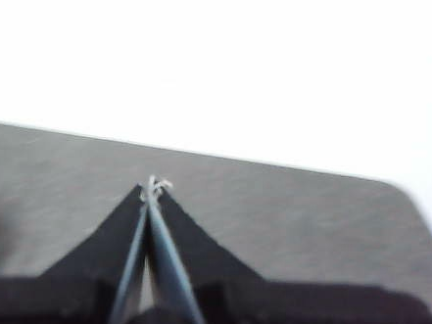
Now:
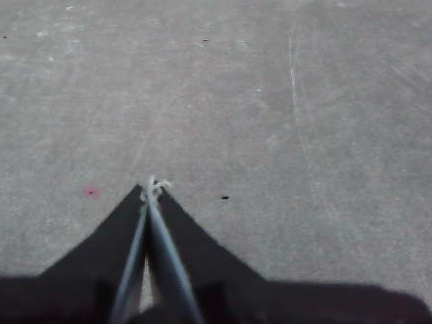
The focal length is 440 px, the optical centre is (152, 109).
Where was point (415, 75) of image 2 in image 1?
hidden
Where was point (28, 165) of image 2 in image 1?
out of view
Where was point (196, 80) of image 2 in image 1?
hidden
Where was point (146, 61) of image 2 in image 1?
hidden
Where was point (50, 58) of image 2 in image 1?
hidden
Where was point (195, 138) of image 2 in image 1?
out of view
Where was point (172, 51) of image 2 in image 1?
hidden
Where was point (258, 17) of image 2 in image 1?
[265, 228]
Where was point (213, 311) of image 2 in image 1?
on the gripper
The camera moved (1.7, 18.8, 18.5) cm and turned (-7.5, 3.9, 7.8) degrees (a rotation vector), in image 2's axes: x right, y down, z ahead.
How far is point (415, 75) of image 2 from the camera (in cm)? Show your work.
In image 1: hidden, so can't triangulate
Depth ~ 43.1 cm
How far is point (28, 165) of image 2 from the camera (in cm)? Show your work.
In image 1: out of view, so can't triangulate
Depth ~ 31.6 cm
